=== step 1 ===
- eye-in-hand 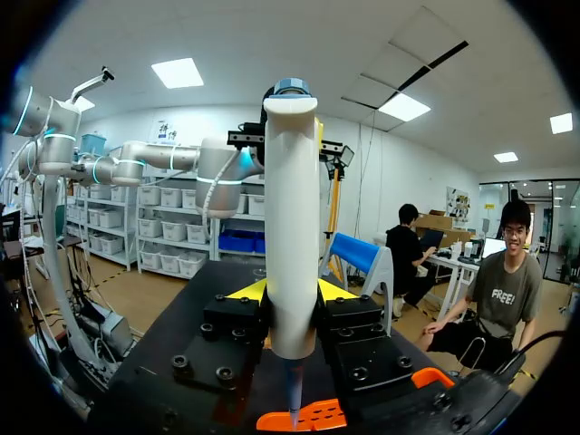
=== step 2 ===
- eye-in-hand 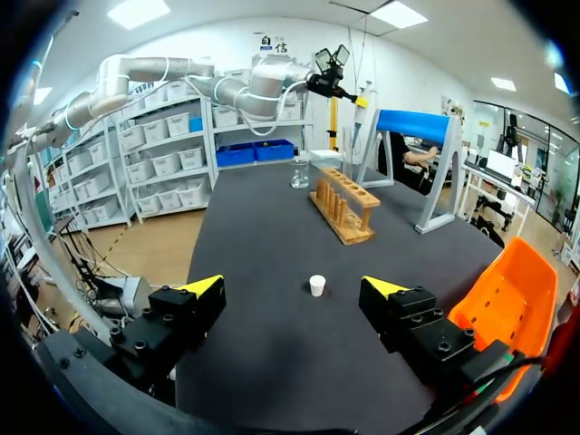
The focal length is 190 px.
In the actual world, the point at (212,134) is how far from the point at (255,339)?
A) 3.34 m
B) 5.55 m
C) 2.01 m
C)
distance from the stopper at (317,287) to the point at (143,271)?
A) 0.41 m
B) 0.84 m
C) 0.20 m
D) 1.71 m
D)
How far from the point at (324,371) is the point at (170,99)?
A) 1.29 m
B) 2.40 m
B)
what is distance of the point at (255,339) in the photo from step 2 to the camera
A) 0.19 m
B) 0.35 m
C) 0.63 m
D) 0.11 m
A)
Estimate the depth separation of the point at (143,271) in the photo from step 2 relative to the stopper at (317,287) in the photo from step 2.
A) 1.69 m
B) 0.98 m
B)
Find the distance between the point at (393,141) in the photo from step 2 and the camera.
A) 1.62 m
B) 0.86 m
A)
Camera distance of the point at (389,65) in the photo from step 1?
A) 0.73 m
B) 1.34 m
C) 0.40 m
B)
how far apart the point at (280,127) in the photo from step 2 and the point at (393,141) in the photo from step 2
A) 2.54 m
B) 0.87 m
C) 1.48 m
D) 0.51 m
C)
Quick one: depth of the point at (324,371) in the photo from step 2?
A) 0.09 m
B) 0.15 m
B)
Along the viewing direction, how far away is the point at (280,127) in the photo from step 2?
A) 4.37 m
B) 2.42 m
B)
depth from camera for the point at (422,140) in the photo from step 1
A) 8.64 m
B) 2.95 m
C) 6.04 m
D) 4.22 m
B)
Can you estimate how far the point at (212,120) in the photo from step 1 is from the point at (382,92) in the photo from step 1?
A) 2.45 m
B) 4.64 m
A)
